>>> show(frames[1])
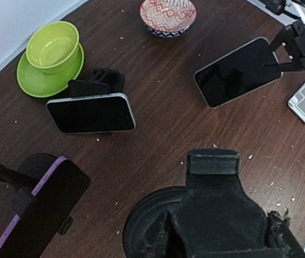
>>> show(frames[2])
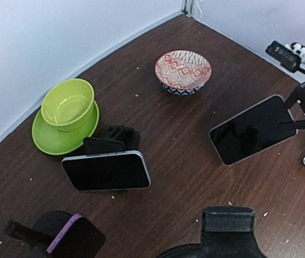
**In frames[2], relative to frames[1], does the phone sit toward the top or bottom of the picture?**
Bottom

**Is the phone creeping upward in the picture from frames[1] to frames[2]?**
No

